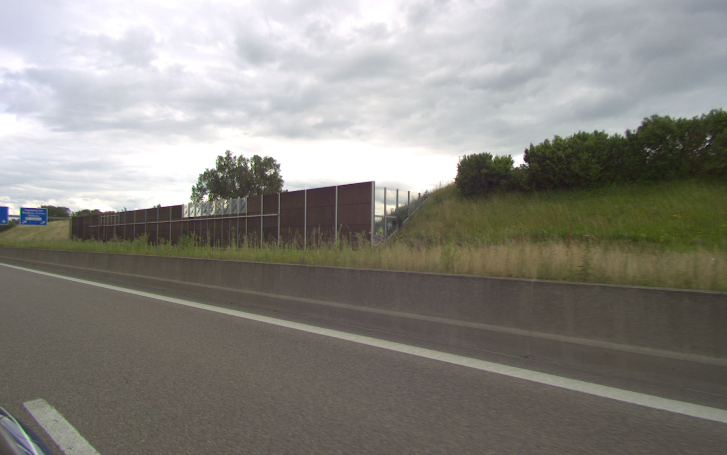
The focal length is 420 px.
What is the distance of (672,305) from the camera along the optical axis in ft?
13.9

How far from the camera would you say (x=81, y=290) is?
11.9m

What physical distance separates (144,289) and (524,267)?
10.6 metres

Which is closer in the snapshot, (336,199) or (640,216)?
(640,216)

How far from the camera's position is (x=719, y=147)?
3027 centimetres

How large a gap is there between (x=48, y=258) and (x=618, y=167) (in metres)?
41.2

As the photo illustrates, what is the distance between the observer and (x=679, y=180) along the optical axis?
3315 centimetres

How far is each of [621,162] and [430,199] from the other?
19.5 metres

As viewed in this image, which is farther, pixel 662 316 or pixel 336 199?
pixel 336 199

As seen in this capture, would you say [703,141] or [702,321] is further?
[703,141]

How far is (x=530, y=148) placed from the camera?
129 feet

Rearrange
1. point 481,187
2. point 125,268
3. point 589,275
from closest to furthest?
point 589,275 < point 125,268 < point 481,187

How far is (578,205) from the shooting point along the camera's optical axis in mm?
35416

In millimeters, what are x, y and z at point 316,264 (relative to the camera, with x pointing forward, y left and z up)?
(8844, 1000, -749)

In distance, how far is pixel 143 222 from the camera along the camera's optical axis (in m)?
76.1

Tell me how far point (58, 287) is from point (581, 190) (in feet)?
126

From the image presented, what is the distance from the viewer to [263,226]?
51.9m

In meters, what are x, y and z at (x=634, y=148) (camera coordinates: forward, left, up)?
(34.36, -22.09, 6.24)

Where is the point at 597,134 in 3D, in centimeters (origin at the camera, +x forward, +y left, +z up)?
(3761, -2088, 804)

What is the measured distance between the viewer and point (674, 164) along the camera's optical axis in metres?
33.4

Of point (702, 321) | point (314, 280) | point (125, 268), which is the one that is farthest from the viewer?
point (125, 268)

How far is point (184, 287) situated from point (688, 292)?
33.6ft

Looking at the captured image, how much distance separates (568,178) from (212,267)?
36761mm
